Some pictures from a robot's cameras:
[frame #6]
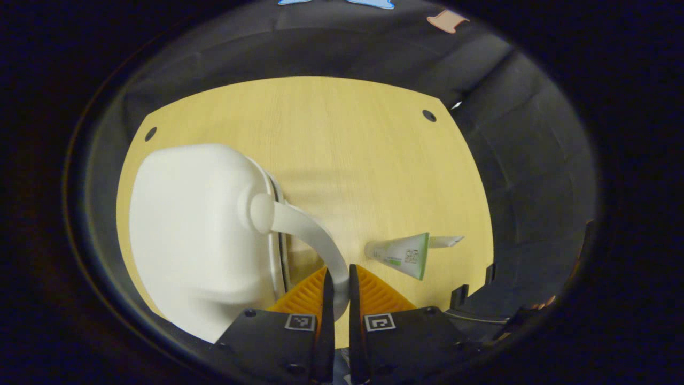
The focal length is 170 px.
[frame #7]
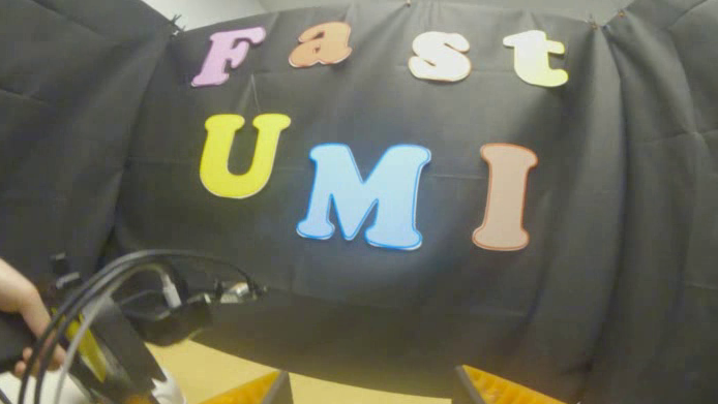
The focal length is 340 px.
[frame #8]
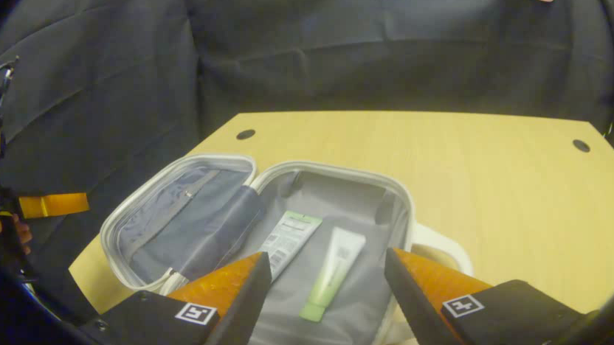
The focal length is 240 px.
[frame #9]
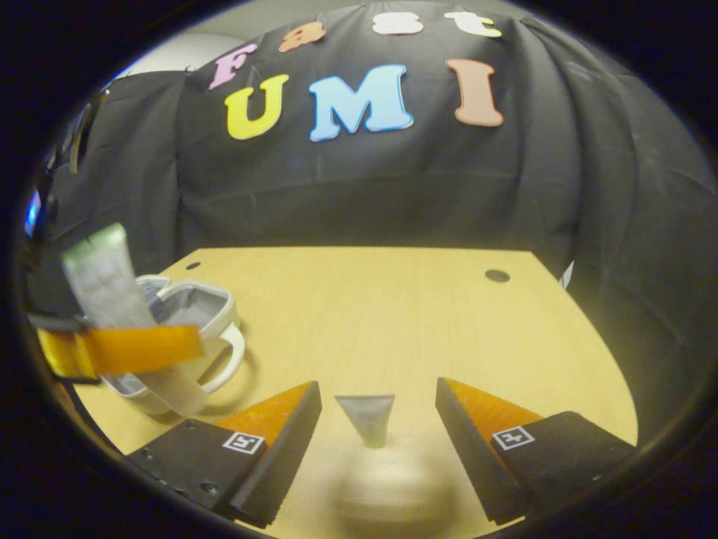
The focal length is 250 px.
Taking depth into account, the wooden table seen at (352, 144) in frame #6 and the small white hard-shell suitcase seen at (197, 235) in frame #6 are 35.4 centimetres apart.
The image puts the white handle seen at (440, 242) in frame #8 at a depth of 21.6 centimetres.
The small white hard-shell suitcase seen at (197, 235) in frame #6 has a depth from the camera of 7.4 centimetres.
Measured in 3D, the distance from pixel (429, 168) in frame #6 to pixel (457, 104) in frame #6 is 73.9 centimetres.
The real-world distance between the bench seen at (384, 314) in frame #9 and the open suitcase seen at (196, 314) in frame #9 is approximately 37.4 centimetres.
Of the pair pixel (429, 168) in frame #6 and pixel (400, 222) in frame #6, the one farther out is pixel (429, 168) in frame #6.
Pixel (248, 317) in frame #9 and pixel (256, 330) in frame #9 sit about 5.1 centimetres from each other.
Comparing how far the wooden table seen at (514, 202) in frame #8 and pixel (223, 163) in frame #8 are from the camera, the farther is pixel (223, 163) in frame #8.
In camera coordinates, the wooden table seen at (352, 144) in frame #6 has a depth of 36.9 centimetres.
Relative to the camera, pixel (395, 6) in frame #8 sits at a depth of 47.0 centimetres.
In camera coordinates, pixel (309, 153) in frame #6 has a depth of 33.9 centimetres.
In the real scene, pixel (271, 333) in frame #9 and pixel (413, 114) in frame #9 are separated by 72.5 centimetres, point to point.
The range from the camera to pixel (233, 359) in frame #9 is 24.0 centimetres.
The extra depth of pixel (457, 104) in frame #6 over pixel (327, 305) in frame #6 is 60.3 centimetres.
